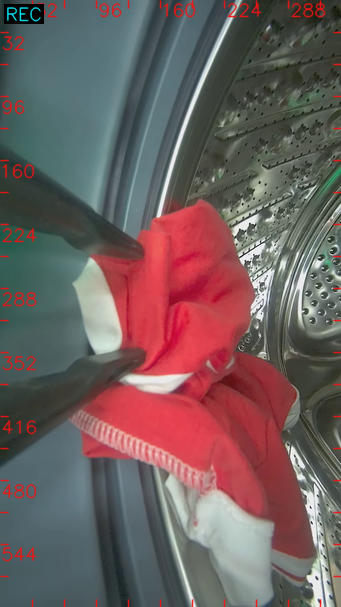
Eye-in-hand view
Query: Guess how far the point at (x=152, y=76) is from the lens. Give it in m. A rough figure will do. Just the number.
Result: 0.13
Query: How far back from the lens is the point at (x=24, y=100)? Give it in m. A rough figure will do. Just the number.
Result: 0.10
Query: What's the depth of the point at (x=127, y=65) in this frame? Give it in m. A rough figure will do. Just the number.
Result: 0.12
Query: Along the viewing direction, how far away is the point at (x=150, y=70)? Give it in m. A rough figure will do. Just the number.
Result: 0.13
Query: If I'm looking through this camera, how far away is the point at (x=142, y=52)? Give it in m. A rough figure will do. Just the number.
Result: 0.12
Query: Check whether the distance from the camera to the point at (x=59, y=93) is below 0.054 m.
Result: No
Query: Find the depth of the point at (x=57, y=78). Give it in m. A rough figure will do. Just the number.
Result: 0.11
